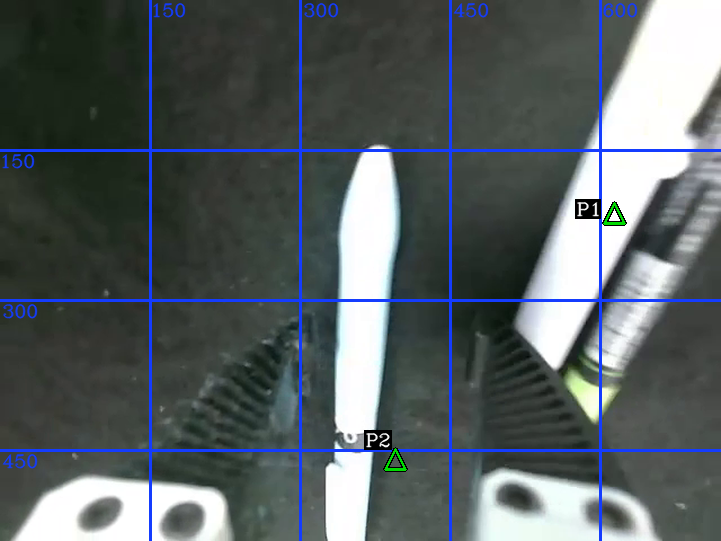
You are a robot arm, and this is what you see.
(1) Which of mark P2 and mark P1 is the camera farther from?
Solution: mark P2
